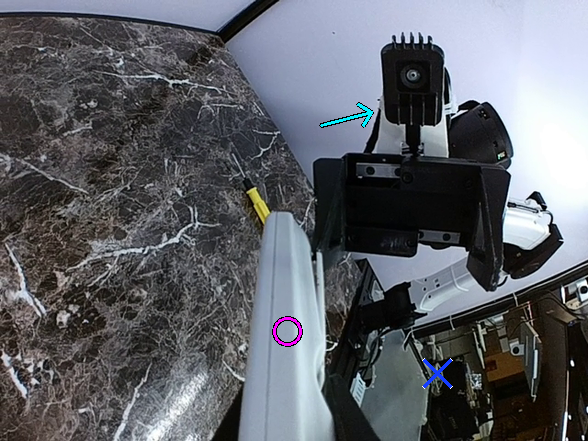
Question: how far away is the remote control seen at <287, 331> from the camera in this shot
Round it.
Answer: 8 cm

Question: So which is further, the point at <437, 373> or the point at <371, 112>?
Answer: The point at <437, 373>

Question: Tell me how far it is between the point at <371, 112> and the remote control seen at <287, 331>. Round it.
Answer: 71 cm

